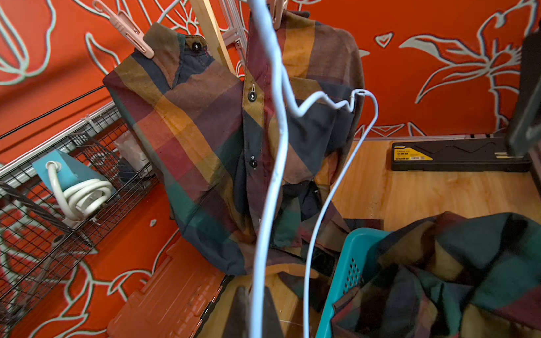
what is distance of the surface at <69, 214> to the camera
Roughly is fine. Spell it out. twenty-six centimetres
distance camera the surface at <306, 24>
Roughly is fine. Spell it out. twenty-six centimetres
depth of the surface at <221, 68>
Roughly is fine. Spell it out. thirty-one centimetres
Looking at this photo, is the surface at <79, 102> farther from the camera than the surface at <482, 126>? no
What distance is there between the surface at <419, 162> and the surface at <79, 102>? Roughly is fine. Spell it out. seventy-six centimetres
Could you estimate how far the surface at <419, 162> is from the camera? Roughly is fine. Spell it out. fifty-eight centimetres
Tell me the distance from the viewpoint to the surface at <103, 288>. Roughly is fine. Spell it out. forty-six centimetres
